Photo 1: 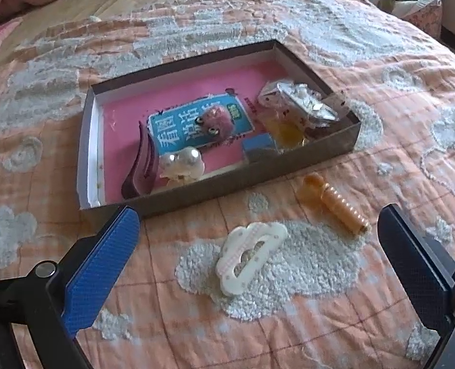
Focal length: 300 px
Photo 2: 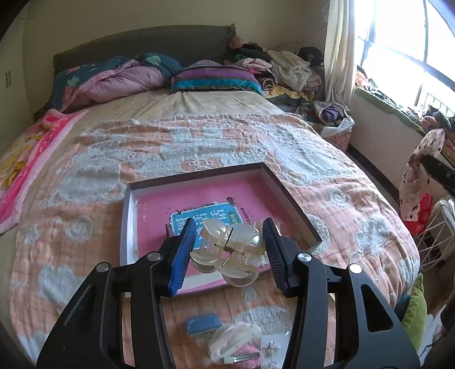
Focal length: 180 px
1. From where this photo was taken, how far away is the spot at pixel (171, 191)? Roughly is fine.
356 mm.
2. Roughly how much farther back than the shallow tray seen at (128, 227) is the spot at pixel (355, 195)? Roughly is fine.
120 mm.
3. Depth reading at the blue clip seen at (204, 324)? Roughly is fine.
162 mm.
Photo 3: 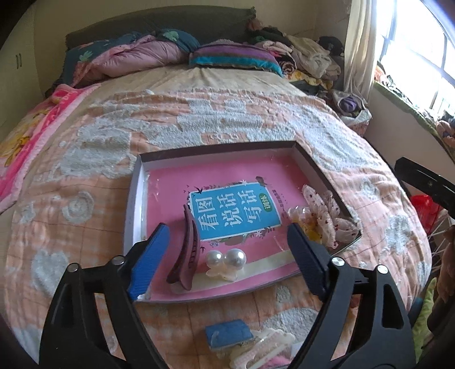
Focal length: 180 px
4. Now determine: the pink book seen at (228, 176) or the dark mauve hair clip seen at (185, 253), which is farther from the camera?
The pink book.
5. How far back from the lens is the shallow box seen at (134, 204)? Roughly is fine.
212 mm.
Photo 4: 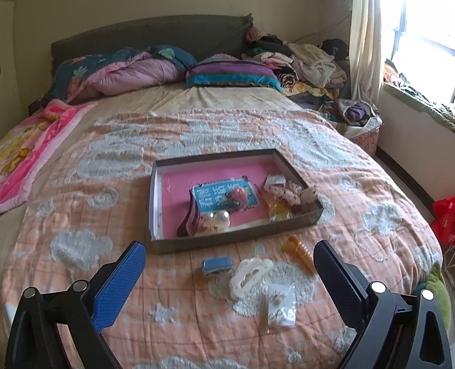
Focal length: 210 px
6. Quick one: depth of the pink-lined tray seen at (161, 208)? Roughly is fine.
386 mm.
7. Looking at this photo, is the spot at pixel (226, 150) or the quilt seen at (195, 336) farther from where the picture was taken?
The spot at pixel (226, 150).
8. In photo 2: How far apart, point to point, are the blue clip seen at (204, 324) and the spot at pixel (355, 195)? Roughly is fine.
450 mm.
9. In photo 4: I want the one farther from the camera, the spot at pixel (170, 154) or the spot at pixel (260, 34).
The spot at pixel (260, 34).
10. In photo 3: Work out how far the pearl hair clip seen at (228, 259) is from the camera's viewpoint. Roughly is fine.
169 mm.
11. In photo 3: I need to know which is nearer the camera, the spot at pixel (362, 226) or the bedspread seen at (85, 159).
The spot at pixel (362, 226).
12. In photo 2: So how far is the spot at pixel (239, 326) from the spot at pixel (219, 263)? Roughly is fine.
151 mm.
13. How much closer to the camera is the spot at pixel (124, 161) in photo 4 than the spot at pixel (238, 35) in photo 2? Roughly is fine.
1031 mm.
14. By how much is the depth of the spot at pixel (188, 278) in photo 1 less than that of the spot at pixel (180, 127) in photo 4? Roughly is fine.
425 mm.
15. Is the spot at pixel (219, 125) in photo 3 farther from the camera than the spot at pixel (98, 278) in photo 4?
Yes.
